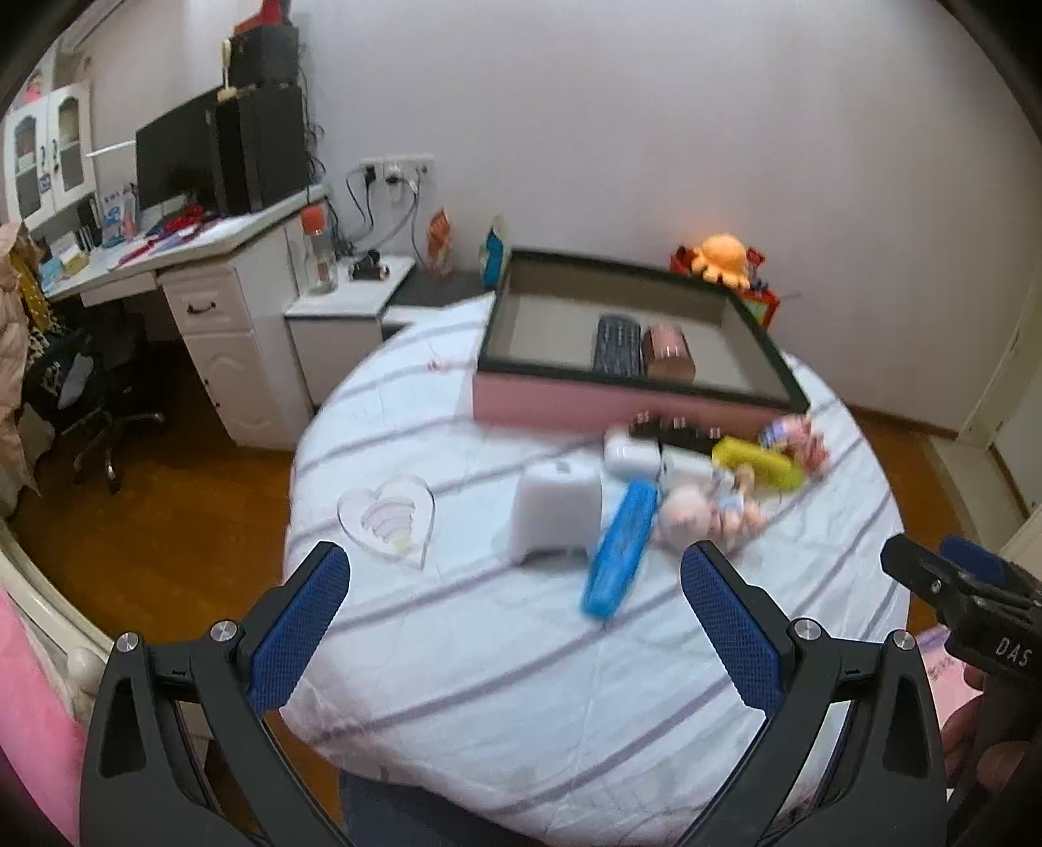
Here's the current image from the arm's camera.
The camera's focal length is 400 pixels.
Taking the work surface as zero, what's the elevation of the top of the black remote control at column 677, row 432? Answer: Its top is 2.8 cm up.
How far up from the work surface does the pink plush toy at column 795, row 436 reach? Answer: It's 4.6 cm tall.
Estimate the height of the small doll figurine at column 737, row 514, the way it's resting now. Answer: I'd say 3.4 cm.
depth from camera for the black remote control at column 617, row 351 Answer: Somewhere near 36.0 cm.
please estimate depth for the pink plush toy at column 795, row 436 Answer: About 25.9 cm.
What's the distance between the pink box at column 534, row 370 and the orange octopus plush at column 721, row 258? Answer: About 101.4 cm apart.
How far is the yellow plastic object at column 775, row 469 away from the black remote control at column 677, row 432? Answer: ~8.8 cm
